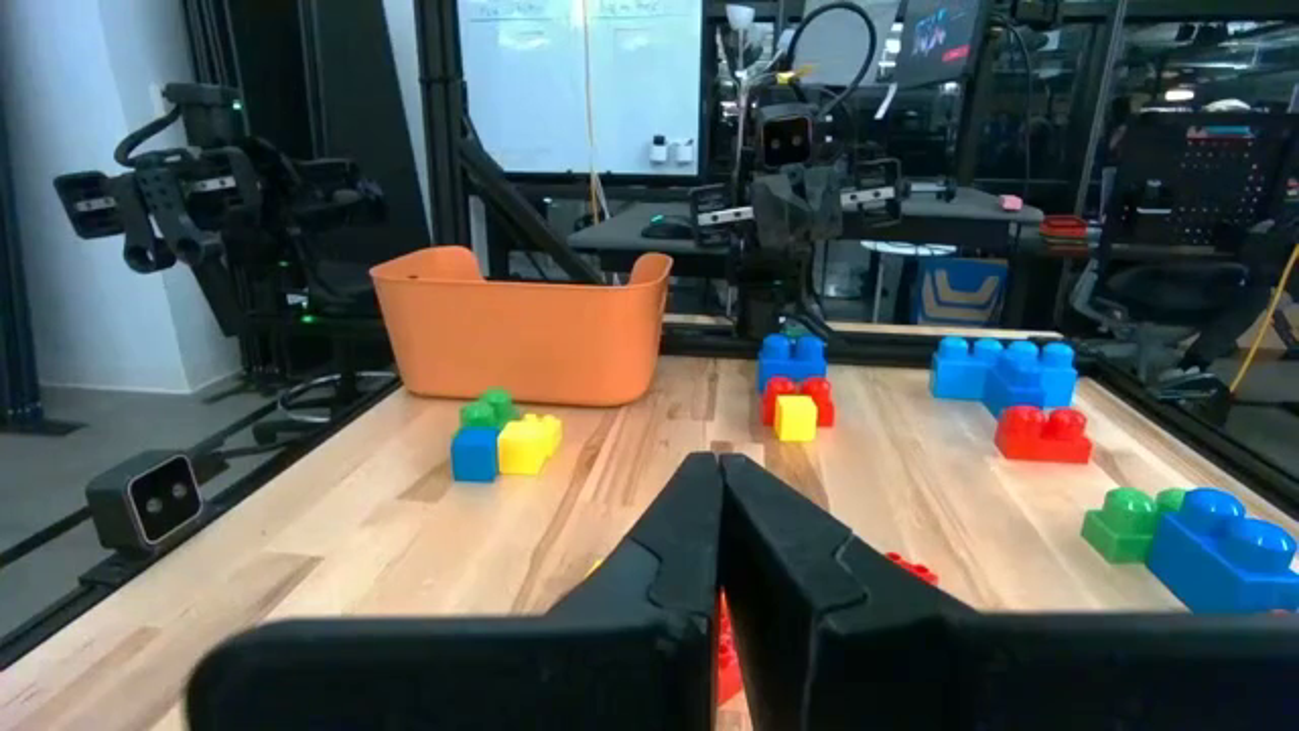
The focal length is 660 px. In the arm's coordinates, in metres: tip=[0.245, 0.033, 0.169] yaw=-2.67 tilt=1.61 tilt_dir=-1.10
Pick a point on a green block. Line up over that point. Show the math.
Green block: at (1121, 524)
Where the gripper would land: below the picture
Offset right in the picture ≈ 0.277 m
Offset up in the picture ≈ 0.254 m
Picture right, in the arm's axes = (cos(yaw), sin(yaw)) = (cos(-2.67), sin(-2.67)) = (-0.891, -0.454)
Picture up, in the arm's axes = (-sin(yaw), cos(yaw)) = (0.454, -0.891)
Move = offset right * picture right + offset up * picture up = 0.277 * (-0.891, -0.454) + 0.254 * (0.454, -0.891) = (-0.131, -0.352) m
Goal = tip + move = (0.245, 0.033) + (-0.131, -0.352) = (0.114, -0.319) m
Length of the move = sqrt((-0.131)^2 + (-0.352)^2) = 0.376 m
Lined up already (within 0.02 m)? 0.376 >= 0.02, so no
